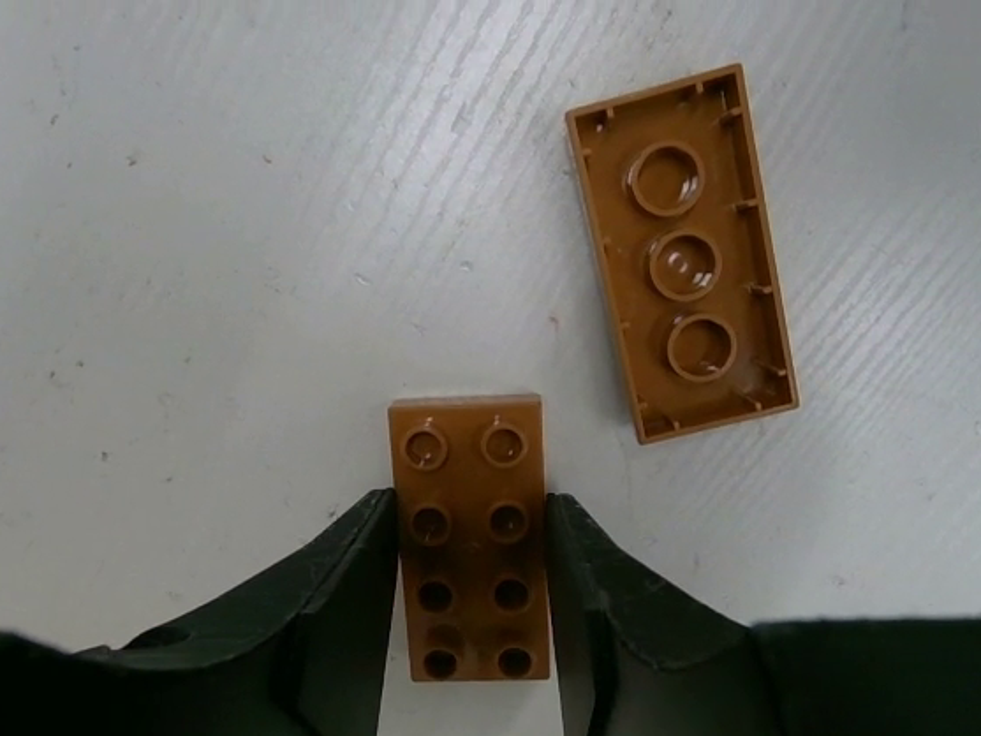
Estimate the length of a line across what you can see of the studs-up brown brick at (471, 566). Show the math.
Physical size ≈ 6.3 cm
Edge pixels: (464, 398), (476, 680)
Size in pixels = sqrt((476 - 464)^2 + (680 - 398)^2) = 282 px
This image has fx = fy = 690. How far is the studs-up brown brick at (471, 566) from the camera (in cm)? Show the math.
Depth = focal length * physical size / size in pixels = 690 * 6.3 / 282 = 15.4 cm
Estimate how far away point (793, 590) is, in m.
0.154
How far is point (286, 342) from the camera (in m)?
0.146
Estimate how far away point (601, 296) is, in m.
0.140
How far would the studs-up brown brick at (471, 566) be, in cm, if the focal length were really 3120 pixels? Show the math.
Depth = focal length * physical size / size in pixels = 3120 * 6.3 / 282 = 69.7 cm
